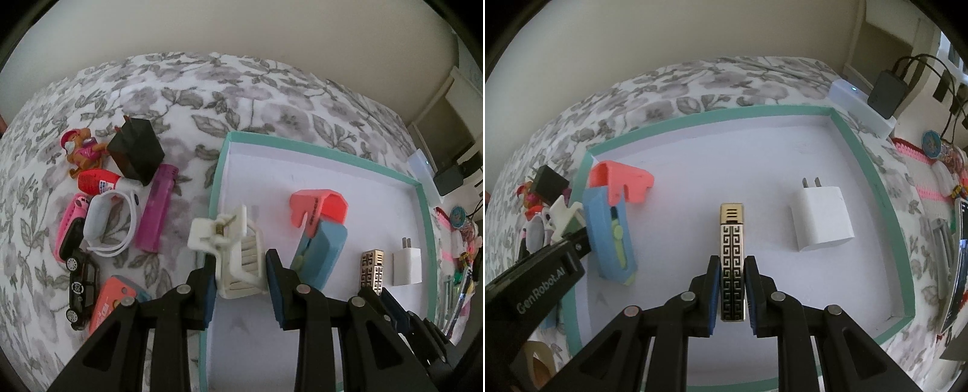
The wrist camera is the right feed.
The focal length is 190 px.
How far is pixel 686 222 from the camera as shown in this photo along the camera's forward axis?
14.8cm

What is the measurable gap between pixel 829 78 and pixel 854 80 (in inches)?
5.73

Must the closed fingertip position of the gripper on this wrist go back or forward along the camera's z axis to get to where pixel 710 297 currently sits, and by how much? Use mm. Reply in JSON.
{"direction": "back", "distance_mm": 50}

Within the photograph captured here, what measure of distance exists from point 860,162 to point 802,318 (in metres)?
0.161

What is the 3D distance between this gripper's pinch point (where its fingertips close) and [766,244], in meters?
0.031

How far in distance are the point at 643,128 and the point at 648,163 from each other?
38mm

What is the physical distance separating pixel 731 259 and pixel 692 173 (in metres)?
0.093

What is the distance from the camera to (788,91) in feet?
0.727

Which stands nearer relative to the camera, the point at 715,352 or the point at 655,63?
the point at 715,352

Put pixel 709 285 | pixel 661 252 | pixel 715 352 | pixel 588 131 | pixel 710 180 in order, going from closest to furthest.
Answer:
pixel 709 285, pixel 715 352, pixel 661 252, pixel 710 180, pixel 588 131

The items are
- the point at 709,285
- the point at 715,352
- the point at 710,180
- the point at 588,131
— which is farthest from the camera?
the point at 588,131

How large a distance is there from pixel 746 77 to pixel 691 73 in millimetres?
103

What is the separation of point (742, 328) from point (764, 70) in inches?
14.55

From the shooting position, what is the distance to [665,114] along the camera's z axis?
0.684 ft

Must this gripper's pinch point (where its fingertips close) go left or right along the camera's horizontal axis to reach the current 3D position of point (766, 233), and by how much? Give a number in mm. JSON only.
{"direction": "right", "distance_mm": 27}

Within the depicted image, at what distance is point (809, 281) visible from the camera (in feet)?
0.409

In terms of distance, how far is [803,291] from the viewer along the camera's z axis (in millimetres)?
122

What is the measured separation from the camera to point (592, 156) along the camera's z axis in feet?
0.545

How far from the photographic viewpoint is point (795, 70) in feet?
0.848

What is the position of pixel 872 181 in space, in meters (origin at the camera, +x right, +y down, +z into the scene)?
(0.133, -0.029, 0.135)

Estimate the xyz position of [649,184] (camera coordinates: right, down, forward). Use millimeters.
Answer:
(-72, -25, 154)

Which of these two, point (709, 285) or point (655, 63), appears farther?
point (655, 63)

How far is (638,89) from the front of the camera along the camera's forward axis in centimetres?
25.7

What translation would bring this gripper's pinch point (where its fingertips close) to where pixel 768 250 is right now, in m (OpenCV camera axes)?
(0.028, -0.008, 0.007)

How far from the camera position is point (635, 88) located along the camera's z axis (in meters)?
0.261

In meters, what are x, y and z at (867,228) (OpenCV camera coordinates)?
(0.127, 0.014, 0.136)

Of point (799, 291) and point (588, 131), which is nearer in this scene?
point (799, 291)
